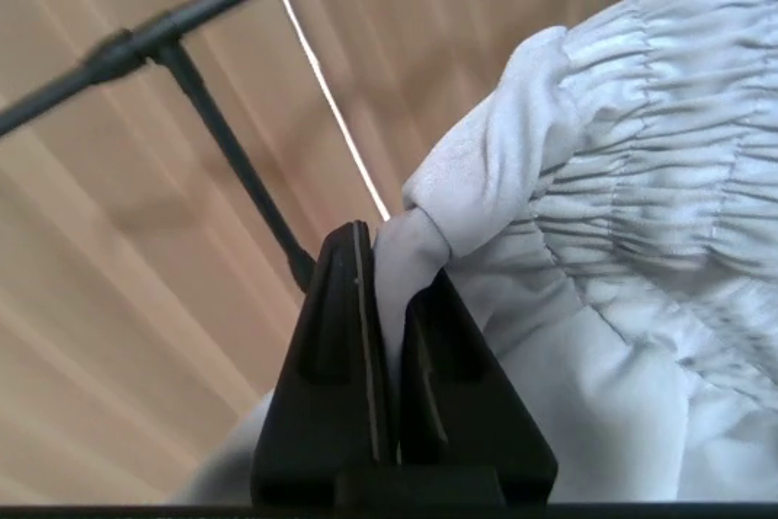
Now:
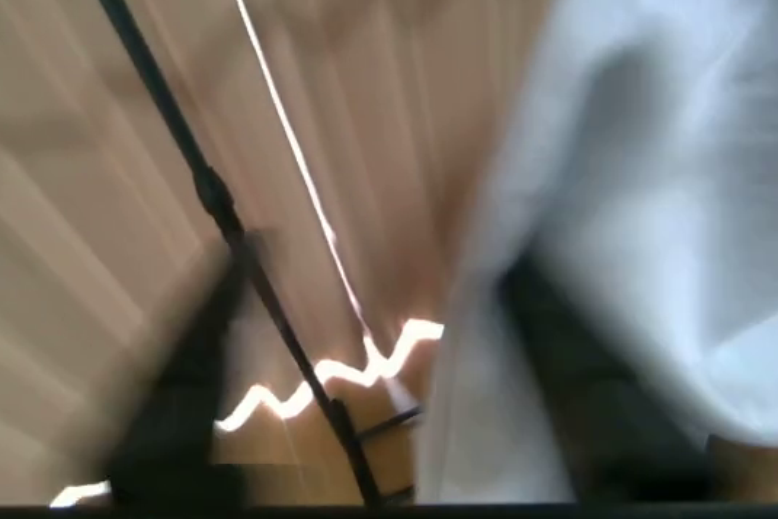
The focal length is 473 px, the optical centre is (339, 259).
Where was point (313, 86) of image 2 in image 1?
[394, 152]
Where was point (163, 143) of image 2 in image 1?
[256, 216]
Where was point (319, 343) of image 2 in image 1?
hidden
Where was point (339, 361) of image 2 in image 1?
hidden
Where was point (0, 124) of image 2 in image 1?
[120, 211]
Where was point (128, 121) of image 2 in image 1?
[225, 200]
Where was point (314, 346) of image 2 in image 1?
hidden
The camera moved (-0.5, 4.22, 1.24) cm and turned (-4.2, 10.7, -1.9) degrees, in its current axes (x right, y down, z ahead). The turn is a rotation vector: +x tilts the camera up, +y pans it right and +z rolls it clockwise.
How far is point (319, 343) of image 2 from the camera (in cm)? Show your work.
Match in image 1: hidden, so can't triangulate
Depth ≈ 106.5 cm
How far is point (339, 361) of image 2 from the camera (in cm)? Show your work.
Match in image 1: hidden, so can't triangulate
Depth ≈ 113.0 cm
